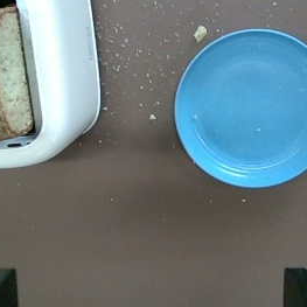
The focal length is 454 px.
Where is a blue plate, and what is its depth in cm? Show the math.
Position in the image: (254, 109)
Opposite edges: (255, 29), (255, 188)
Size in the image = 188 - 29 = 159 px
Real size ≈ 19.8 cm
Distance from the camera = focal length * real size / size in the image = 454 * 19.8 / 159 = 56.5 cm
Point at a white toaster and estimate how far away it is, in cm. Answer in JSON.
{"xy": [66, 20], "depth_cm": 44.3}
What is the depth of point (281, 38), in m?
0.541
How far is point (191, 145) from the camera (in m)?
0.569
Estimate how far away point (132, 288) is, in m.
0.631
